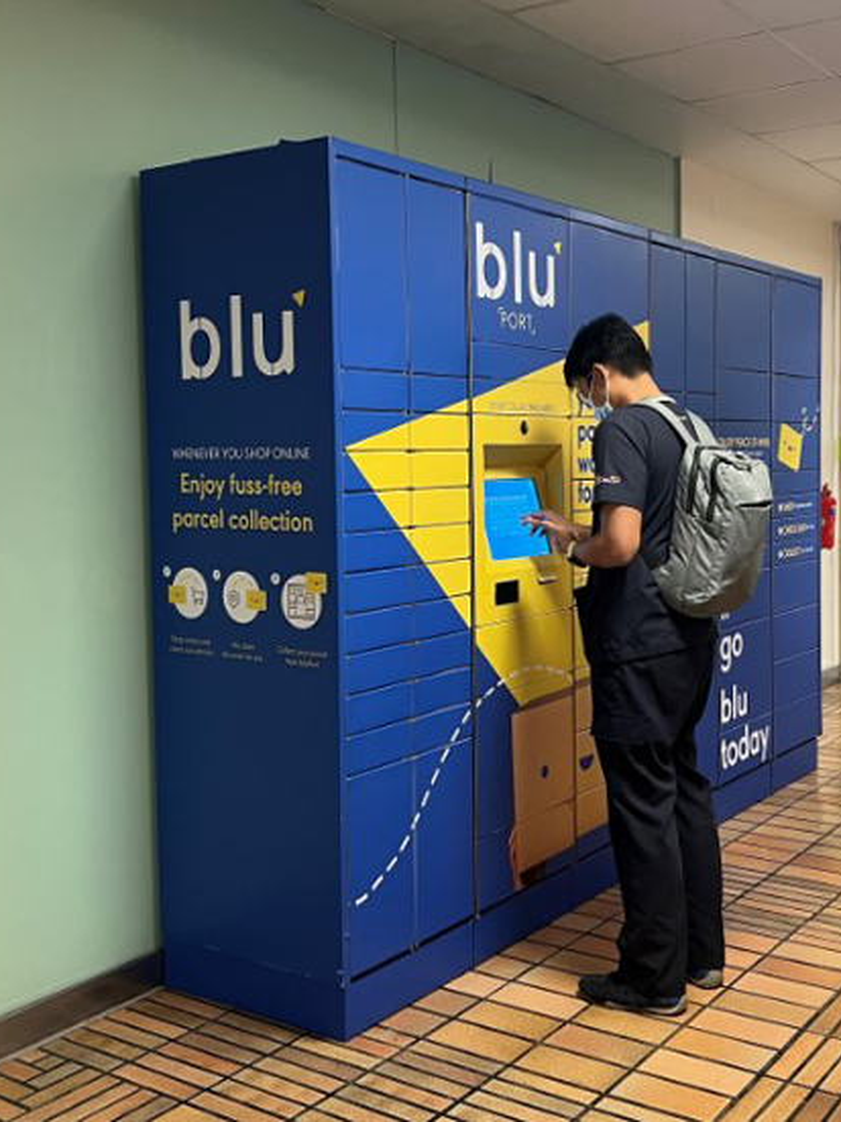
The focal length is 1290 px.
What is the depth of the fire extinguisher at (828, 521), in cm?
738.3
